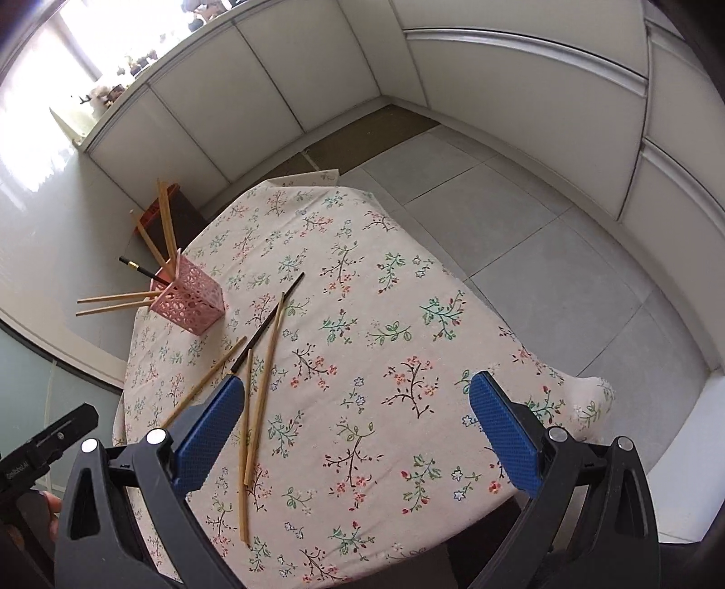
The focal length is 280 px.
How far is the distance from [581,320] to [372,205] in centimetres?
45.1

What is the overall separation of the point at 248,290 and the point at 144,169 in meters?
1.035

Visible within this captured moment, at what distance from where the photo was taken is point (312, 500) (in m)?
0.213

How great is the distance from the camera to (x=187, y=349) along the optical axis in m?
0.388

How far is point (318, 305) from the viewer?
32.5cm

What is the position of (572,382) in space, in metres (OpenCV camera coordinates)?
(0.216, 0.083, 0.211)

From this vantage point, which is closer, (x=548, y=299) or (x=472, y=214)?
(x=548, y=299)

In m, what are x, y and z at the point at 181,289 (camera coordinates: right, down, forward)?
(-0.238, -0.014, 0.325)

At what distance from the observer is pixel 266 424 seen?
0.895 feet

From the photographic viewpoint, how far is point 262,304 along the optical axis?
364mm

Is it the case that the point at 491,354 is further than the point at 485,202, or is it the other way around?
the point at 485,202

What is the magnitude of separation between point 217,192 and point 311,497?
1.272m

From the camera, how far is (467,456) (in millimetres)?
190

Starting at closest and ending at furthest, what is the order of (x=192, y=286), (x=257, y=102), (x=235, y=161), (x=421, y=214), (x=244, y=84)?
(x=192, y=286), (x=421, y=214), (x=244, y=84), (x=257, y=102), (x=235, y=161)

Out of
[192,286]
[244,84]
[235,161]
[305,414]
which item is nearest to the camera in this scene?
[305,414]

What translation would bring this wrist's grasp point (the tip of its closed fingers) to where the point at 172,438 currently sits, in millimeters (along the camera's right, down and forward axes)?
(-57, 6, -66)

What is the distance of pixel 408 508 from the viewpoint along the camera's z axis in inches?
7.24

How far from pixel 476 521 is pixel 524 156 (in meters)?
0.798

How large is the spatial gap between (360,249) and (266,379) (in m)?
0.192

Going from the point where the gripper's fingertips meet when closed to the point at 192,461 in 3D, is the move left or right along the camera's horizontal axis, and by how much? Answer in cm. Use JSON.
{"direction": "left", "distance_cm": 5.1}

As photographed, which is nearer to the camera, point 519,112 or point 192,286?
point 192,286

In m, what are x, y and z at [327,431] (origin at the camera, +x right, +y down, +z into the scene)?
(-0.029, 0.126, 0.246)

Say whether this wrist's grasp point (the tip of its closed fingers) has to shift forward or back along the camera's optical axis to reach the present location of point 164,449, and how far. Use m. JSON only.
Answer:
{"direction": "back", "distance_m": 0.072}

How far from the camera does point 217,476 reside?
0.259 m

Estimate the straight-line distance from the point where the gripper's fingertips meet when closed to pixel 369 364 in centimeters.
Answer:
13.9

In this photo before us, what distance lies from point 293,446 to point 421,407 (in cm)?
13.4

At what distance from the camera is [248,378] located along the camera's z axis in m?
0.310
